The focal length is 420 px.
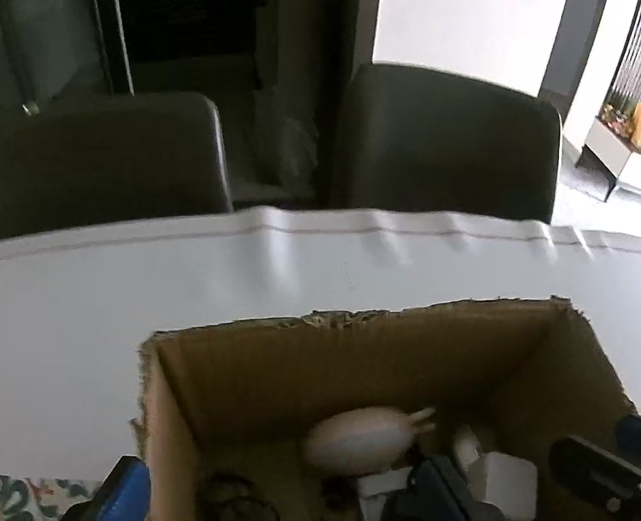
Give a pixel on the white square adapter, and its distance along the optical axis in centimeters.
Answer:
(510, 489), 20.5 centimeters

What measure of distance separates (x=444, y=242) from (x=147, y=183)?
1.147ft

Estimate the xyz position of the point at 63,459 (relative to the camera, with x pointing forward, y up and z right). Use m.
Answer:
(0.254, -0.146, -0.200)

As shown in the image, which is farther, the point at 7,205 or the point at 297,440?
the point at 7,205

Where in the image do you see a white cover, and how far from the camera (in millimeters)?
[289,271], 410 millimeters

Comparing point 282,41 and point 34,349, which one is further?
point 282,41

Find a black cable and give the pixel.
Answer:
[234, 517]

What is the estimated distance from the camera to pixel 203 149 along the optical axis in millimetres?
463

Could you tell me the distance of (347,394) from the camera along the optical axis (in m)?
0.235

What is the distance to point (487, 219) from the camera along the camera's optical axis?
0.506 meters

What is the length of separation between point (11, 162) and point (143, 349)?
45.5 cm

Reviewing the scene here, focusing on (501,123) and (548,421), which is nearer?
(548,421)

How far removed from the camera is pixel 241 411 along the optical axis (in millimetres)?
229

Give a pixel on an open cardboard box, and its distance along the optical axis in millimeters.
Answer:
(528, 339), 226 millimeters

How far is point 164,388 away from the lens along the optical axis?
17.7 cm

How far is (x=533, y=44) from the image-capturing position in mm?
1114

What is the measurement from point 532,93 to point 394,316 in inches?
56.19

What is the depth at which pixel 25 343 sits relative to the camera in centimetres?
32.4

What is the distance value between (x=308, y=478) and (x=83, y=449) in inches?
7.01

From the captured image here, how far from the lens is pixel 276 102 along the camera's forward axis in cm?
145.2

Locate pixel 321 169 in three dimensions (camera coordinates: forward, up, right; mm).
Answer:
(1615, 356, 9)
